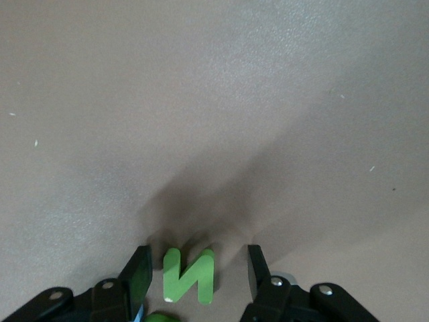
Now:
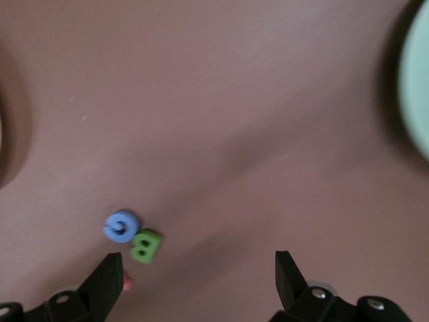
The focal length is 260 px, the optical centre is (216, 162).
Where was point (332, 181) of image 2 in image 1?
out of view
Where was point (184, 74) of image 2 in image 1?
[200, 47]
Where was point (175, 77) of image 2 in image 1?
[187, 54]
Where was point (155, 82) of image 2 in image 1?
[155, 67]
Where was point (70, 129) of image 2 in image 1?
[20, 160]
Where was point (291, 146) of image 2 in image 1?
[387, 145]
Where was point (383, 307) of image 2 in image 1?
on the gripper
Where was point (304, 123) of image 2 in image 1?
[404, 106]
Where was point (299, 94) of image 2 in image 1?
[393, 59]
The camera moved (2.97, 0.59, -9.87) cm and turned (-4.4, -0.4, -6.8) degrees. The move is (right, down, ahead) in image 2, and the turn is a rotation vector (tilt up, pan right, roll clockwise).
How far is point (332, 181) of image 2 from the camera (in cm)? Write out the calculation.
In image 1: out of view, so can't triangulate
Depth ~ 25.3 cm
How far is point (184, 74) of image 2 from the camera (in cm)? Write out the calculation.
In image 1: (200, 47)
Lens distortion: small
With the camera's turn undone = (200, 47) rotated by (4.4, 0.4, 6.8) degrees = (217, 21)
Disparity in y = 21 - 74 = -53 px
Pixels from centre = 21 - 162 = -141 px
Depth = (focal length * move down - pixels from centre * move ahead) / disparity = (260 * 0.59 - (-141) * (-9.87)) / (-53) = (153.4 - 1391.67) / (-53) = -1238.27 / (-53) = 23.4 cm
